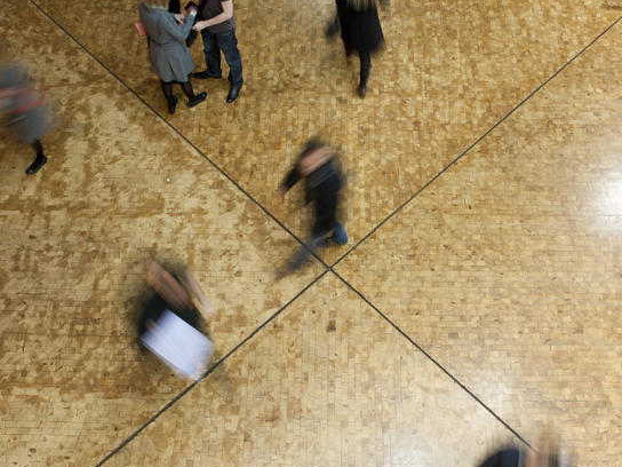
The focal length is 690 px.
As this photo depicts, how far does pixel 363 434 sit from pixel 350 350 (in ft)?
2.08

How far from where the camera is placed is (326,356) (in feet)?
17.3

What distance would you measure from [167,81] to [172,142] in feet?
1.86

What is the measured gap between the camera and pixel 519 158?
6.16 metres

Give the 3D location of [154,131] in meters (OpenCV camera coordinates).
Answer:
(-1.44, -0.95, 6.43)

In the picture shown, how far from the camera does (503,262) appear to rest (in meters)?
5.63

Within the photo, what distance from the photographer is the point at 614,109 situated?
642 centimetres

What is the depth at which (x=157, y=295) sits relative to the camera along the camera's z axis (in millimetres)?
4745

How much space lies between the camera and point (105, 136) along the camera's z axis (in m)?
6.40

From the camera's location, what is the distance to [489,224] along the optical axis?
5.82 metres

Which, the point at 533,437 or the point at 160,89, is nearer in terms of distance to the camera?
the point at 533,437

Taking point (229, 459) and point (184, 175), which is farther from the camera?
point (184, 175)

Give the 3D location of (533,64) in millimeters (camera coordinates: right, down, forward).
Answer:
(2196, -1664, 6746)

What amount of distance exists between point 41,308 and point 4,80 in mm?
1825

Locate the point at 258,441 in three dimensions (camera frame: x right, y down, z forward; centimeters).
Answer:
(-37, 149, 496)

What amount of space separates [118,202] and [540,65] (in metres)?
4.22

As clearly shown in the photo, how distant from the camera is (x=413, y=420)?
500 centimetres

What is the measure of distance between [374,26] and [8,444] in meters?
4.34

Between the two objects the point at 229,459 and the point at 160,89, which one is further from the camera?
the point at 160,89

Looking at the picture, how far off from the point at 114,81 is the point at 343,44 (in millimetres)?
2257

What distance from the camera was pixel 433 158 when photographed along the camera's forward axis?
244 inches
